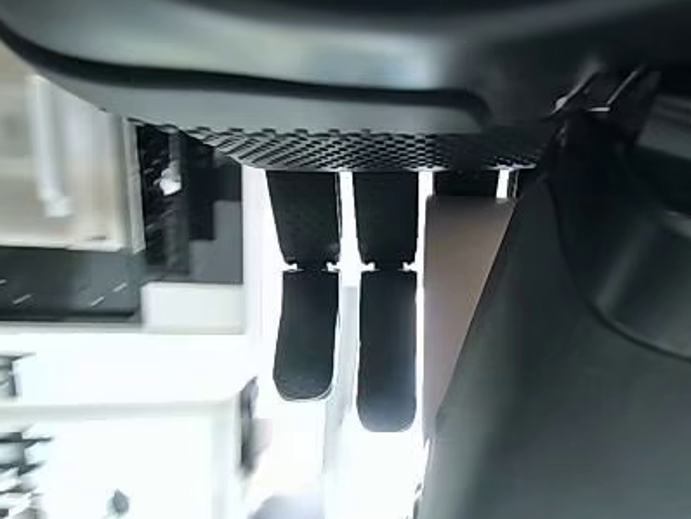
* **the surface at [394, 125] depth from viewpoint:** 6.1 cm
* **distance camera to the surface at [51, 94]:** 68.8 cm
* **Euclidean the surface at [638, 500]–the surface at [519, 127]:** 5.4 cm
* **the surface at [480, 440] to the surface at [594, 247] straight line:** 3.5 cm
